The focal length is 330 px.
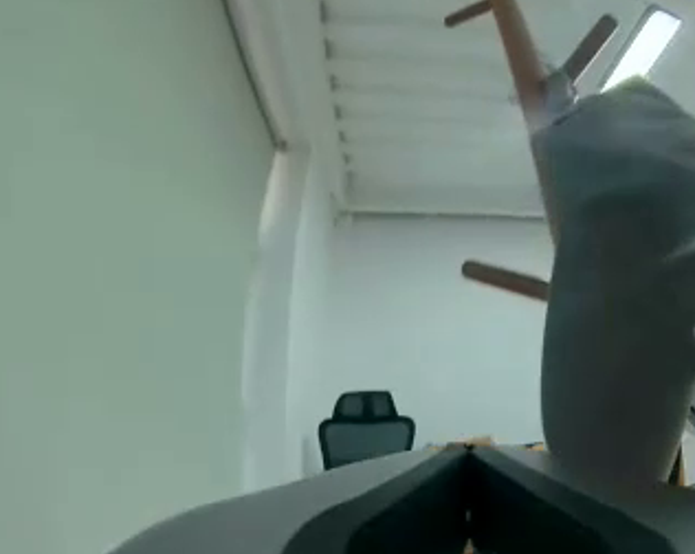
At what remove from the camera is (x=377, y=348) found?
2.562 meters

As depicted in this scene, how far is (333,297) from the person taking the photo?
2.753 m

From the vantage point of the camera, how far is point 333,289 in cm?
278.3

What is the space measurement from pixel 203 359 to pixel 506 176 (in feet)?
8.535

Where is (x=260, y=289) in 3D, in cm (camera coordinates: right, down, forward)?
(-46.3, 6.3, 183.3)

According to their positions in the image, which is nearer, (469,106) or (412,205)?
(469,106)

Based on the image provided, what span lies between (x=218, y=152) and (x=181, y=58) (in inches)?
17.43

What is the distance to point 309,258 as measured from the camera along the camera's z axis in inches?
83.95

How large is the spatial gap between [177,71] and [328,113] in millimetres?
1243

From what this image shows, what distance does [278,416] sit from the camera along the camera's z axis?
5.227ft

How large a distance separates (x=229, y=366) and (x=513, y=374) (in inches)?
80.91

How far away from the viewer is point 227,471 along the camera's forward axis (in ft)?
4.540

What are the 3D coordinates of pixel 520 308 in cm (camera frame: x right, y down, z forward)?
(145.1, 27.5, 254.9)

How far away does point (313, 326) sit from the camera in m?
2.147

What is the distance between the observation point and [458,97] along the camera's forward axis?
1.947m

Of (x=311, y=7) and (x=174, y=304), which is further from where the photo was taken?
(x=311, y=7)

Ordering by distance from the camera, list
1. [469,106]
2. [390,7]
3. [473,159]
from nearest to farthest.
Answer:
[390,7] < [469,106] < [473,159]
